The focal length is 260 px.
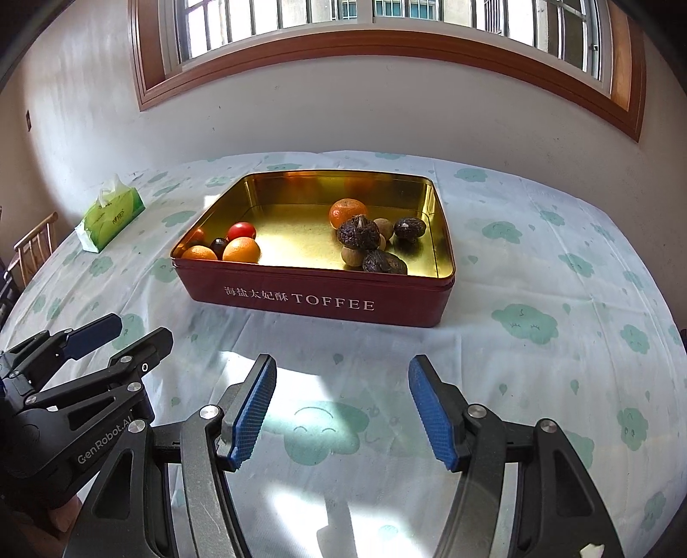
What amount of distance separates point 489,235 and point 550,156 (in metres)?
0.452

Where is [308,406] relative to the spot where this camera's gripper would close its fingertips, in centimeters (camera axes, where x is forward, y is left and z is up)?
(3.0, 2.3, -3.8)

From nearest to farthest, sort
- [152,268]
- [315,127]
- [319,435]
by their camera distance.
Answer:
[319,435], [152,268], [315,127]

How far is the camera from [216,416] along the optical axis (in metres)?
0.070

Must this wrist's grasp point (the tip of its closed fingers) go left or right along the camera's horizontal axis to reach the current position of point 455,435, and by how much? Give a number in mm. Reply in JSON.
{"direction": "right", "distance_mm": 32}

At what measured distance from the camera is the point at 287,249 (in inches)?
10.66

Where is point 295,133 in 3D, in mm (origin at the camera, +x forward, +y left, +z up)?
(583, 119, 405)

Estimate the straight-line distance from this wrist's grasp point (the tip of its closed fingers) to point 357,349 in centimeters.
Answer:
6.0

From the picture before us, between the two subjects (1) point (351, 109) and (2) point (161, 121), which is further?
(2) point (161, 121)

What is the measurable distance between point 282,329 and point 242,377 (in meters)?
0.049

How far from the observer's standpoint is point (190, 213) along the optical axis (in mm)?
352

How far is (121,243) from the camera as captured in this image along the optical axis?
1.048 feet

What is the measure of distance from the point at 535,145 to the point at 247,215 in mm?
647

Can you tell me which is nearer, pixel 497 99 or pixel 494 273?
pixel 494 273

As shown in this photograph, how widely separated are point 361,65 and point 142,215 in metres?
0.553

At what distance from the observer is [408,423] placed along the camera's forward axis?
0.148m

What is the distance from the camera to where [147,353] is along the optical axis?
0.383ft

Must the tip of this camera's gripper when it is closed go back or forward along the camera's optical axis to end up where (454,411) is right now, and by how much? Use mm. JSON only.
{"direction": "back", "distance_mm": 56}

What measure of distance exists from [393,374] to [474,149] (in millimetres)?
578

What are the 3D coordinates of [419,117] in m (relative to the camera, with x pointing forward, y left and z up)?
(0.488, -0.176, 0.394)

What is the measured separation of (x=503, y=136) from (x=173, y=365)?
2.354 ft

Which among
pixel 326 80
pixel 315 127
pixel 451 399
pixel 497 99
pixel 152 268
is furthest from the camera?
pixel 315 127

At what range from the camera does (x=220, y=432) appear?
6.8cm

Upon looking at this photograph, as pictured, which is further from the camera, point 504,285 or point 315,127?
point 315,127

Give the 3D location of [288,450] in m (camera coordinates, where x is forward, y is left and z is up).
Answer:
(0.139, 0.033, -0.097)

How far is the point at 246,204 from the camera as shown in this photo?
0.324 metres

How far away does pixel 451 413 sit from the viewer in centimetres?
7.3
